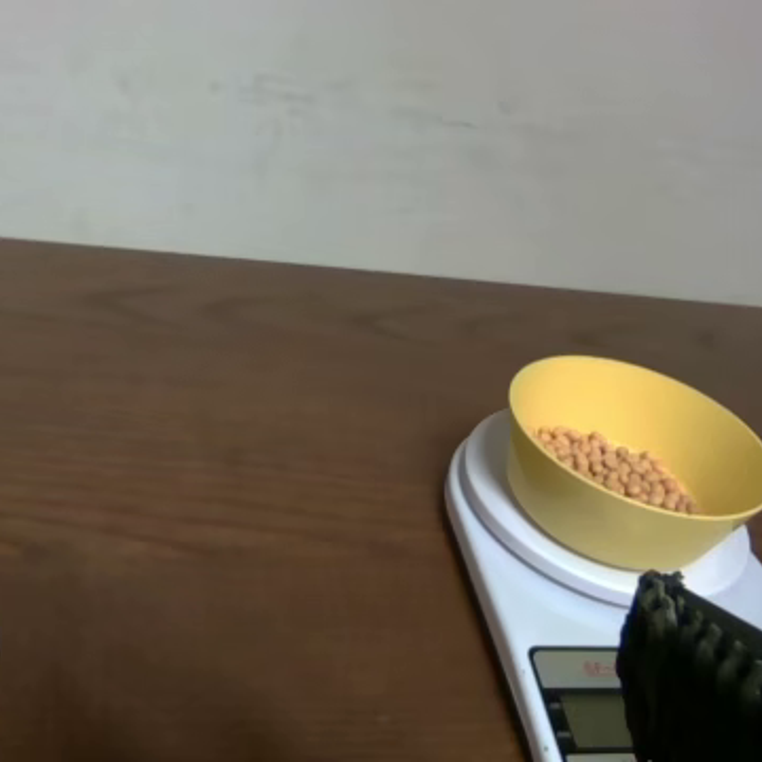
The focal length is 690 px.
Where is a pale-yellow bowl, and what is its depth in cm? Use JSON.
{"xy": [600, 394], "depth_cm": 36.5}
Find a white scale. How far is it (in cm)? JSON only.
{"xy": [553, 595], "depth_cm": 29.7}
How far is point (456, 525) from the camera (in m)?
0.336
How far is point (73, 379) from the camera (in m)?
0.412
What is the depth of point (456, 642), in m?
0.295
